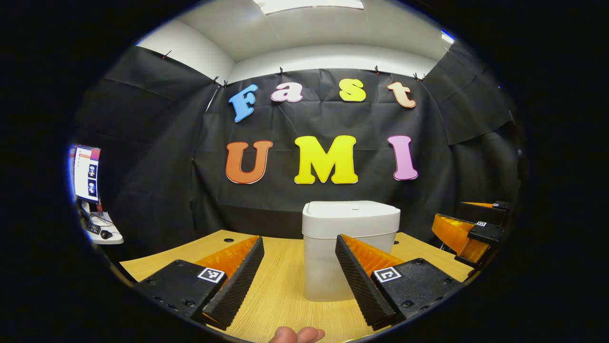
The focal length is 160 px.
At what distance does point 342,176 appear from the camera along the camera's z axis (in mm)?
758

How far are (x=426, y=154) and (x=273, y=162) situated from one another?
2.943 ft

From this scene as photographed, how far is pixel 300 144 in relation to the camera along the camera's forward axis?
812 mm

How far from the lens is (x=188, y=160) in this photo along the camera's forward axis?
82.2 centimetres

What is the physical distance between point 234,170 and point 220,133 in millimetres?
331

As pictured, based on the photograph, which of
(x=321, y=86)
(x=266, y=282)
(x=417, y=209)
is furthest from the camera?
(x=321, y=86)

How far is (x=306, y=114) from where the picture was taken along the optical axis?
32.69 inches

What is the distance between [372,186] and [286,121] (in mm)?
639

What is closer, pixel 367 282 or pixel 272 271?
pixel 367 282

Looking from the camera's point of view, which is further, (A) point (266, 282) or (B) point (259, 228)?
(B) point (259, 228)

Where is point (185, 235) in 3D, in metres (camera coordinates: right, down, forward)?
(-0.766, 0.453, 0.695)

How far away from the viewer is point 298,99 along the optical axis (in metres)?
0.868

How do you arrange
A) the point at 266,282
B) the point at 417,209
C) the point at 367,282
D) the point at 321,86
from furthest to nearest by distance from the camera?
the point at 321,86
the point at 417,209
the point at 266,282
the point at 367,282

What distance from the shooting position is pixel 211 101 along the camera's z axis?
960 mm

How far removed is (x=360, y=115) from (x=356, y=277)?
0.923 metres

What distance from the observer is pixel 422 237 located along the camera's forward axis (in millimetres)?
620

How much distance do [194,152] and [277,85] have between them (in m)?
0.800

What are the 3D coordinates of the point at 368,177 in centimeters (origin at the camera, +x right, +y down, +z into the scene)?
(33.8, 1.7, 73.3)

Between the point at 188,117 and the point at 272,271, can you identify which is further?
the point at 188,117

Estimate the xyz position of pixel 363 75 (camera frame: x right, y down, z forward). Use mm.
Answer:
(459, -846, 840)

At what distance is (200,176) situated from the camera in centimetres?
84.2

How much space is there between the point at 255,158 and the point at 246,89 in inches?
25.74

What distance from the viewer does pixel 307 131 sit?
0.819 metres
